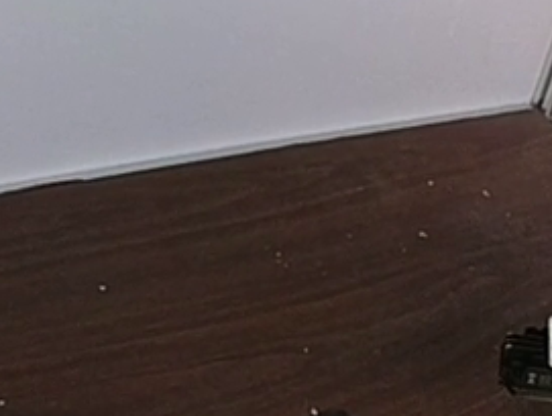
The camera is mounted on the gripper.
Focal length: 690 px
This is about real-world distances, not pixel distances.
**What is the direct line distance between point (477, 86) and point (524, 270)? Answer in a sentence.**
The distance is about 31.9 cm.

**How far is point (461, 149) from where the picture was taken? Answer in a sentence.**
I'd say 72.9 cm.

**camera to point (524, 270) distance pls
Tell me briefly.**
About 57.8 cm.

